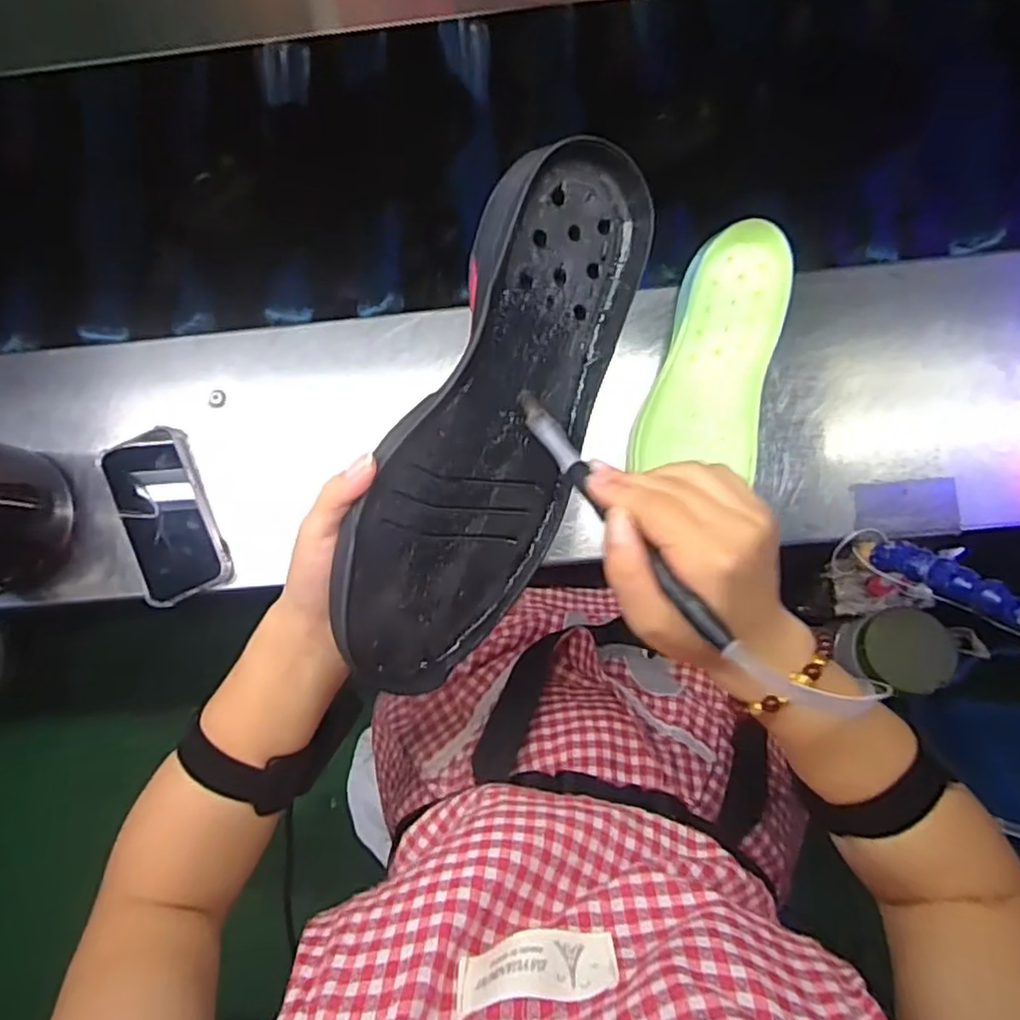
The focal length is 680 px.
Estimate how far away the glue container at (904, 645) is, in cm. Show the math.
Edge pixels: (833, 651), (959, 651)
True size: about 11.4 cm
Apparent size = 959 - 833 = 126 px
Distance = focal length * true size / apparent size = 680 * 11.4 / 126 = 61.5 cm
